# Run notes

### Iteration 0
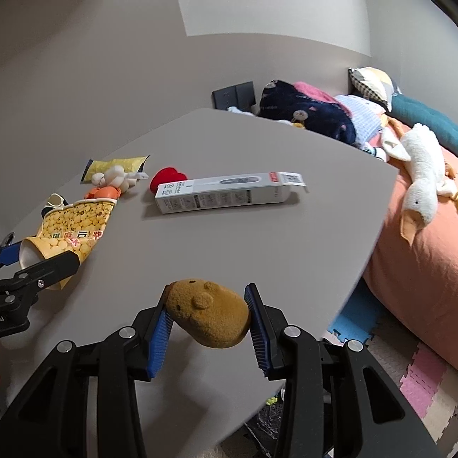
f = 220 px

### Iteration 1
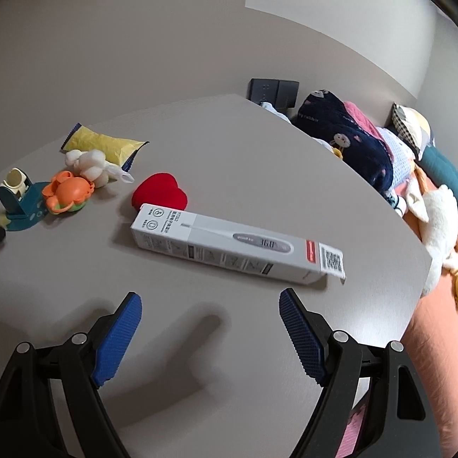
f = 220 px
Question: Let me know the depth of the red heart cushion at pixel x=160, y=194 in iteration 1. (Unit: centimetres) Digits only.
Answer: 17.6


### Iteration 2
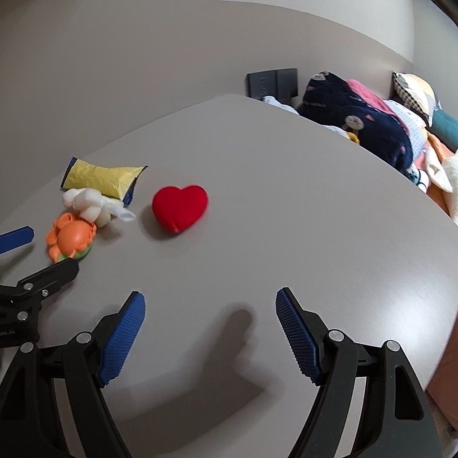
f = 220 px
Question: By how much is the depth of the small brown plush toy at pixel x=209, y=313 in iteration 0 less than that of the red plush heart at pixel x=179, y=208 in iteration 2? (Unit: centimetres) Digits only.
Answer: 7.9

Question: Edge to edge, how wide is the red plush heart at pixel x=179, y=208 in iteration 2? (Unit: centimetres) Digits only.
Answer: 4.5

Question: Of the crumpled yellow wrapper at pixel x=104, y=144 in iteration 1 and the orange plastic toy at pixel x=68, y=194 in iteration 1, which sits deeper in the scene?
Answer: crumpled yellow wrapper

